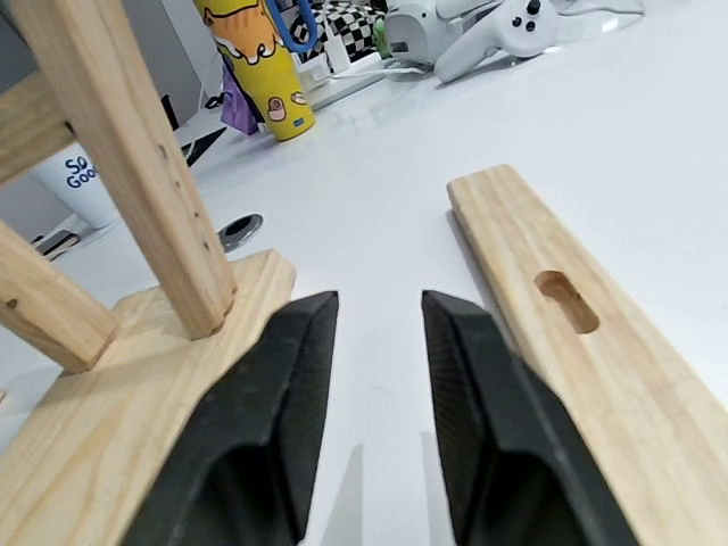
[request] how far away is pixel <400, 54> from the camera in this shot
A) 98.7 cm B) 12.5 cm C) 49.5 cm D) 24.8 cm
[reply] C
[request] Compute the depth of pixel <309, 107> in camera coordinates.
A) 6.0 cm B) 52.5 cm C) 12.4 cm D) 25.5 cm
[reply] B
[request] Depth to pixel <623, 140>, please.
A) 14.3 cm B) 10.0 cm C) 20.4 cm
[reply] C
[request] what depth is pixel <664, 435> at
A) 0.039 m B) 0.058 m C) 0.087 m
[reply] C
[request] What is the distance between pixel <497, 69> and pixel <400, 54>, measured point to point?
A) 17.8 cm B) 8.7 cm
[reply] A
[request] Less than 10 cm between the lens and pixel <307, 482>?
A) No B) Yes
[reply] B
